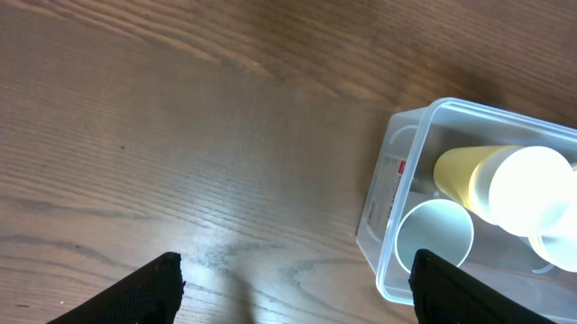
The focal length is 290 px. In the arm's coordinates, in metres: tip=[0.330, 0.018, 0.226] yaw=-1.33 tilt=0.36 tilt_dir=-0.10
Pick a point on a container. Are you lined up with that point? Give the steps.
Container: at (406, 151)
Going straight down, the gripper lands at: (263, 167)
Offset right in the picture ≈ 0.126 m
Offset up in the picture ≈ 0.024 m
Picture right, in the arm's axes = (cos(yaw), sin(yaw)) = (cos(-1.33), sin(-1.33)) = (0.238, -0.971)
Picture up, in the arm's axes = (-sin(yaw), cos(yaw)) = (0.971, 0.238)
Move = offset right · picture right + offset up · picture up = 0.126 · (0.238, -0.971) + 0.024 · (0.971, 0.238) = (0.053, -0.117) m
Goal = tip + move = (0.330, 0.018) + (0.053, -0.117) = (0.383, -0.099) m
Length of the move = √(0.053² + (-0.117)²) = 0.128 m
Lined up (within 0.02 m)? 0.128 ≥ 0.02, so no
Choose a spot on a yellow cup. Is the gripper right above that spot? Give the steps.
Yellow cup: at (462, 162)
Going straight down, the gripper lands at: (263, 167)
Offset right in the picture ≈ 0.196 m
Offset up in the picture ≈ 0.011 m
Picture right, in the arm's axes = (cos(yaw), sin(yaw)) = (cos(-1.33), sin(-1.33)) = (0.238, -0.971)
Picture up, in the arm's axes = (-sin(yaw), cos(yaw)) = (0.971, 0.238)
Move = offset right · picture right + offset up · picture up = 0.196 · (0.238, -0.971) + 0.011 · (0.971, 0.238) = (0.057, -0.188) m
Goal = tip + move = (0.330, 0.018) + (0.057, -0.188) = (0.387, -0.170) m
Length of the move = √(0.057² + (-0.188)²) = 0.196 m
Lined up (within 0.02 m)? 0.196 ≥ 0.02, so no
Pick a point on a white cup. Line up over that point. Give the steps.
White cup: at (435, 228)
Going straight down, the gripper lands at: (263, 167)
Offset right in the picture ≈ 0.173 m
Offset up in the picture ≈ -0.056 m
Picture right, in the arm's axes = (cos(yaw), sin(yaw)) = (cos(-1.33), sin(-1.33)) = (0.238, -0.971)
Picture up, in the arm's axes = (-sin(yaw), cos(yaw)) = (0.971, 0.238)
Move = offset right · picture right + offset up · picture up = 0.173 · (0.238, -0.971) + (-0.056) · (0.971, 0.238) = (-0.013, -0.181) m
Goal = tip + move = (0.330, 0.018) + (-0.013, -0.181) = (0.317, -0.163) m
Length of the move = √((-0.013)² + (-0.181)²) = 0.181 m
Lined up before the move (within 0.02 m)? 0.181 ≥ 0.02, so no
